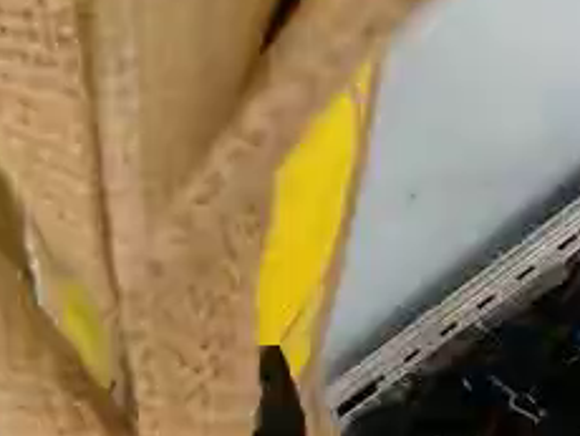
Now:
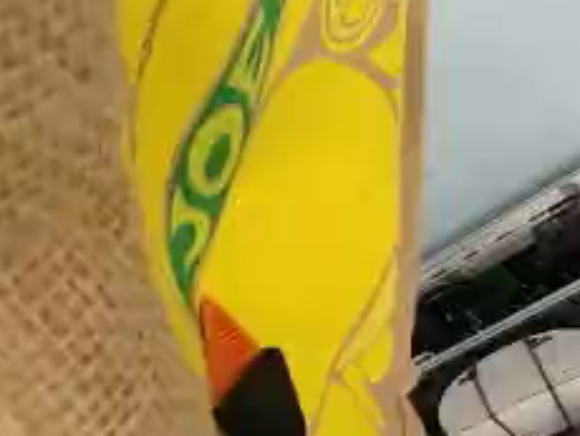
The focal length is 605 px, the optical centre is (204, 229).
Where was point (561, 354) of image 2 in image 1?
out of view
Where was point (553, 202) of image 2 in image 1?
out of view
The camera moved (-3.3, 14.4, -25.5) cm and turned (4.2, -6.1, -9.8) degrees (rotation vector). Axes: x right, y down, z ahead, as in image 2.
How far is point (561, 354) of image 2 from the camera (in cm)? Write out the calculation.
In image 1: out of view, so can't triangulate
Estimated depth ≈ 53.6 cm
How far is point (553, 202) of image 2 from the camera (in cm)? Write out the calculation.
In image 1: out of view, so can't triangulate
Estimated depth ≈ 81.7 cm
